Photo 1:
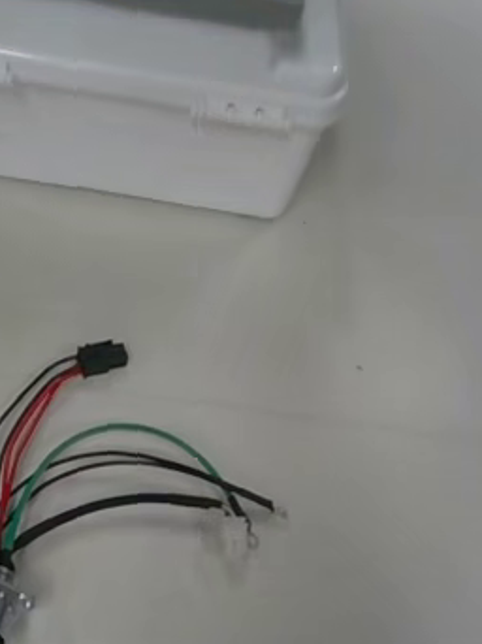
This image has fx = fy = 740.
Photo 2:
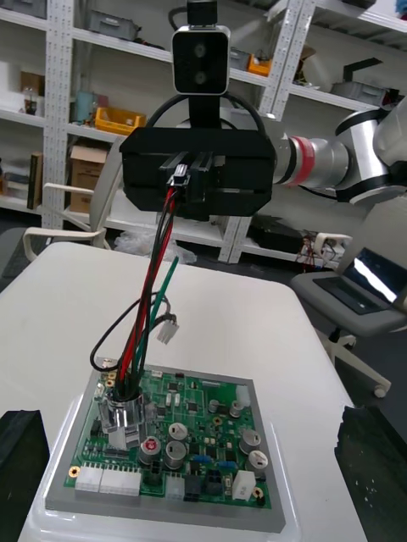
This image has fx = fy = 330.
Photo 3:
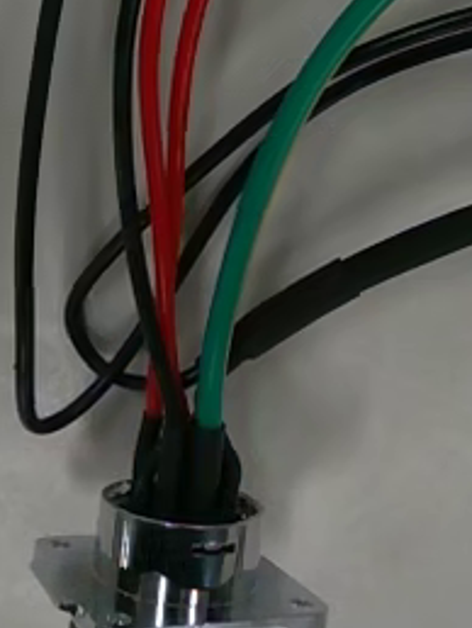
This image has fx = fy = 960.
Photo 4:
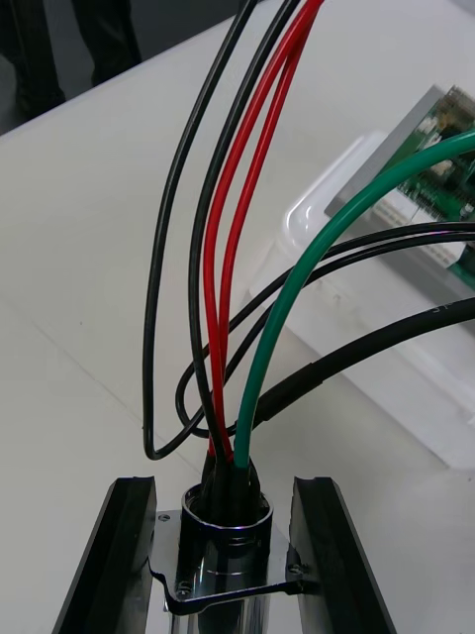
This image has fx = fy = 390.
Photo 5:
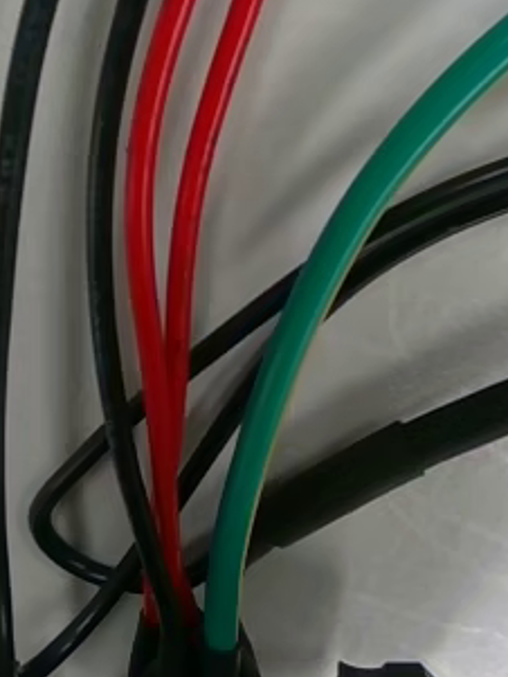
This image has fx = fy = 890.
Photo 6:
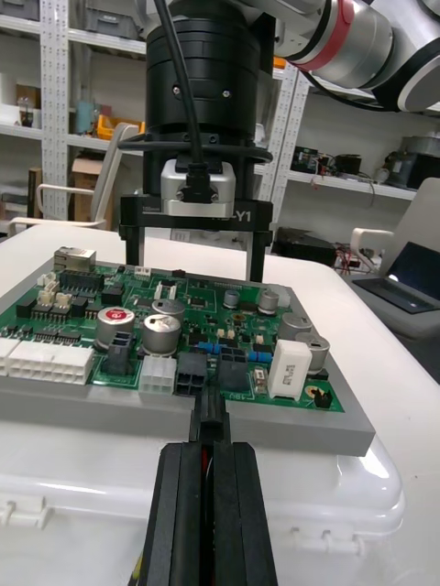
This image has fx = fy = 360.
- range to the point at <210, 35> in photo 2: 0.232 m
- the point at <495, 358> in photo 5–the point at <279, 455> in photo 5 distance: 0.024 m
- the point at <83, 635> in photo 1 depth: 0.319 m
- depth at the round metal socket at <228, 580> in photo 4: 0.086 m
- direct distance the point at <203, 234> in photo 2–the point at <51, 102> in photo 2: 1.473 m
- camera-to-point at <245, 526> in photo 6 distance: 0.078 m
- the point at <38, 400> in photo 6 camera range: 0.145 m
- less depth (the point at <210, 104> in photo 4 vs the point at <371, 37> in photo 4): the point at <210, 104> in photo 4
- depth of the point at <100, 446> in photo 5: 0.089 m
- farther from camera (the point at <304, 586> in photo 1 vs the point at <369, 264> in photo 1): the point at <369, 264> in photo 1
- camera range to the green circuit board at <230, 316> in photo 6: 0.237 m
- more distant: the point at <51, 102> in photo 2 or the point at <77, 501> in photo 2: the point at <51, 102> in photo 2
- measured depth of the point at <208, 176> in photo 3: 0.122 m
